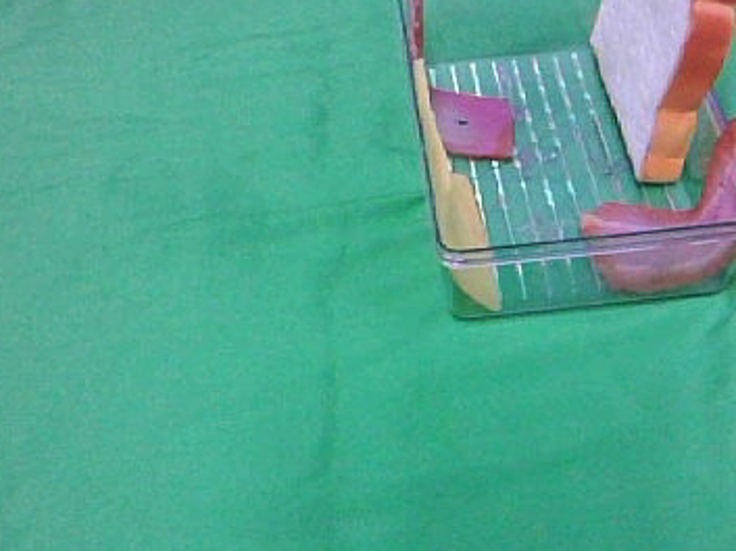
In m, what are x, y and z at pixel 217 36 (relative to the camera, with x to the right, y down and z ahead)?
(-0.084, -0.134, 0.580)

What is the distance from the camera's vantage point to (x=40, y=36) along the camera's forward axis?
0.589m

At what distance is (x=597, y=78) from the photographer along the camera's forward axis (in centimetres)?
53.4

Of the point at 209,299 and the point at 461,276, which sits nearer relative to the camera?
the point at 461,276

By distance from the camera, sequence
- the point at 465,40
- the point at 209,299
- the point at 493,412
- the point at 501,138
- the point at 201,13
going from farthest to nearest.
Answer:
the point at 201,13, the point at 465,40, the point at 501,138, the point at 209,299, the point at 493,412

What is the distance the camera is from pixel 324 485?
40.1cm

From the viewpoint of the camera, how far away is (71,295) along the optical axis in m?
0.469

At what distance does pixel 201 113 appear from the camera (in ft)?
1.770

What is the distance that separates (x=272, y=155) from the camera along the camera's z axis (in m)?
0.517

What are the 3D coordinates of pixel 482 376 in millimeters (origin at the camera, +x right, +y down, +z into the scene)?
(48, 42, 426)

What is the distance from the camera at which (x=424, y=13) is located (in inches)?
21.08

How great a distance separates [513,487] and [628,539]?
4.6cm

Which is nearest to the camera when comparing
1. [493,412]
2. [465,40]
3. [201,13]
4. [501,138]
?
[493,412]

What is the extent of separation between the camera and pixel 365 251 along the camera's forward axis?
0.473 metres

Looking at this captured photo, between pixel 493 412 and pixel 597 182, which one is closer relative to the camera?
pixel 493 412

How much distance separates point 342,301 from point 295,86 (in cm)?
14.8

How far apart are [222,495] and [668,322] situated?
199 millimetres

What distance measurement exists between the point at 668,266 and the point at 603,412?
6.8 cm

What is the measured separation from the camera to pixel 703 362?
1.387ft

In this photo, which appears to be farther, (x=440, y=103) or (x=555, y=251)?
(x=440, y=103)

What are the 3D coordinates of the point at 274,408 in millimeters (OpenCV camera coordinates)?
(-38, 54, 424)

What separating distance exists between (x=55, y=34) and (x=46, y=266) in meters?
0.173

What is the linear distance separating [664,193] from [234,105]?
22.4 cm
